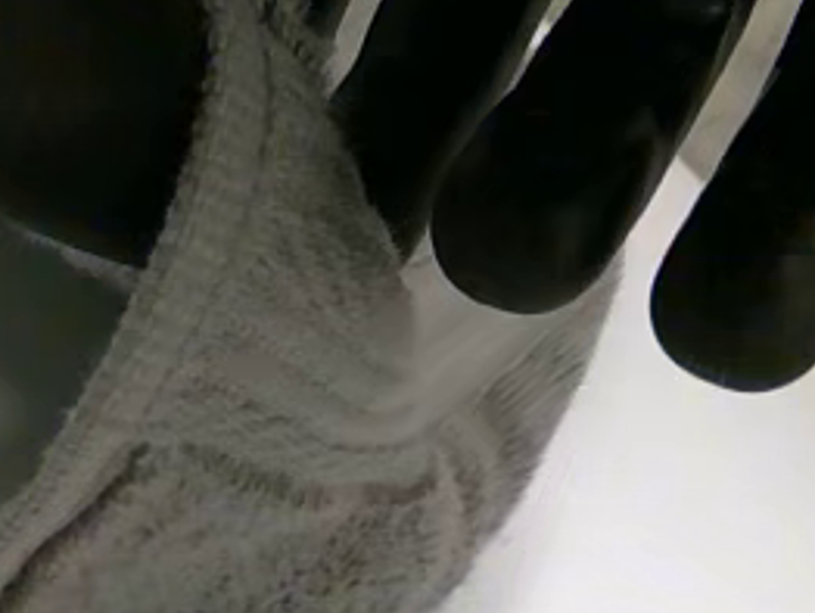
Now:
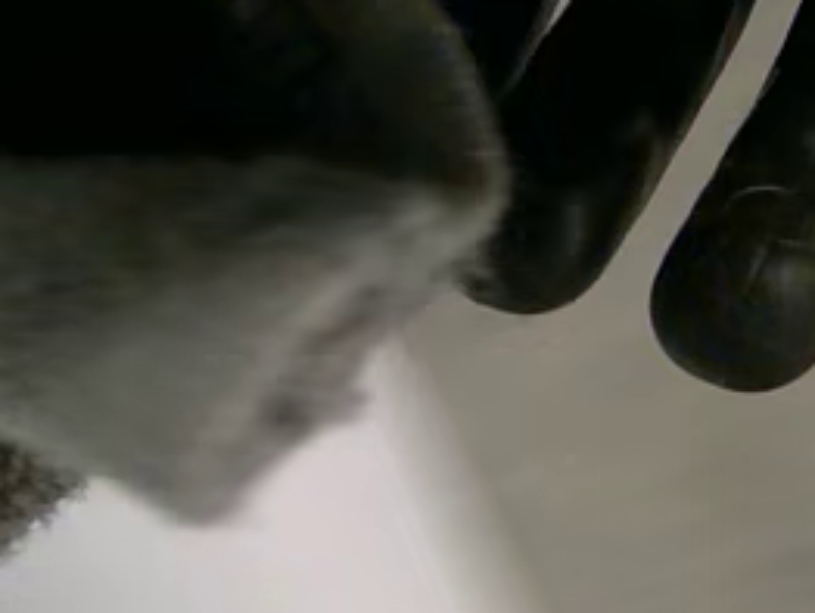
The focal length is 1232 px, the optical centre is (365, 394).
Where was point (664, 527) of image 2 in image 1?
out of view
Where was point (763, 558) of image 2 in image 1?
out of view
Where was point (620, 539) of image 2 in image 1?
out of view
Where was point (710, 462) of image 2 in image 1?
out of view
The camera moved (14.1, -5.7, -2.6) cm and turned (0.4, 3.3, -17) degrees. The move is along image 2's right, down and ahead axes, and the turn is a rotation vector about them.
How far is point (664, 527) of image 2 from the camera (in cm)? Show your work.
Match in image 1: out of view, so can't triangulate
Depth by eye ~ 61.9 cm
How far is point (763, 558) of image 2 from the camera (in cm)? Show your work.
Match in image 1: out of view, so can't triangulate
Depth by eye ~ 59.7 cm
